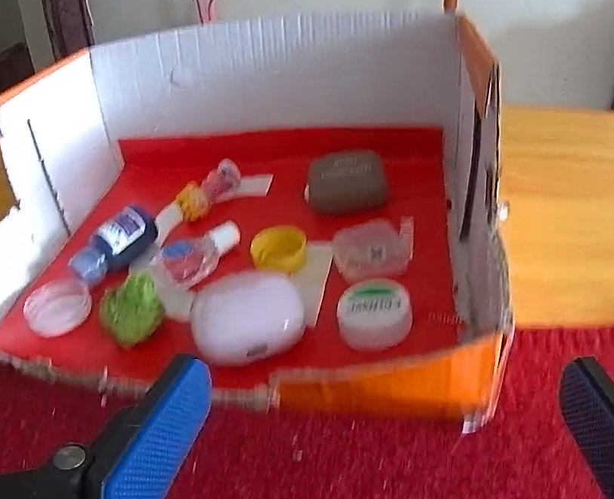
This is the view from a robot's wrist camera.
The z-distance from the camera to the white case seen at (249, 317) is 20 centimetres.
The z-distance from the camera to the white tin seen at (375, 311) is 20 centimetres.
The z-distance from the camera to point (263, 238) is 26 centimetres.
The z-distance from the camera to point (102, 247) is 25 centimetres.
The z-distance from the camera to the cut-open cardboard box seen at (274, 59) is 30 centimetres.
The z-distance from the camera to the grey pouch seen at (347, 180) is 28 centimetres.
